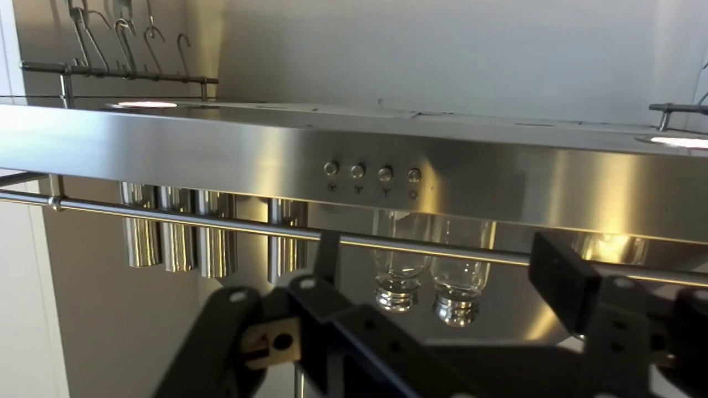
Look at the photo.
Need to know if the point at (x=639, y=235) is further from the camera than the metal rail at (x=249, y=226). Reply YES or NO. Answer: NO.
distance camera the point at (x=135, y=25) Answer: Seen from the camera, the point at (x=135, y=25) lies at a depth of 537 millimeters.
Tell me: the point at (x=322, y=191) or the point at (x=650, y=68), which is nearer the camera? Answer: In the comparison between the point at (x=322, y=191) and the point at (x=650, y=68), the closer to the camera is the point at (x=322, y=191).
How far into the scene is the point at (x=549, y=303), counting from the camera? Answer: The distance between the lens and the point at (x=549, y=303) is 147 millimeters.
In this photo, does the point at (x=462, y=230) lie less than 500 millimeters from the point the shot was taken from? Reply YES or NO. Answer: YES.
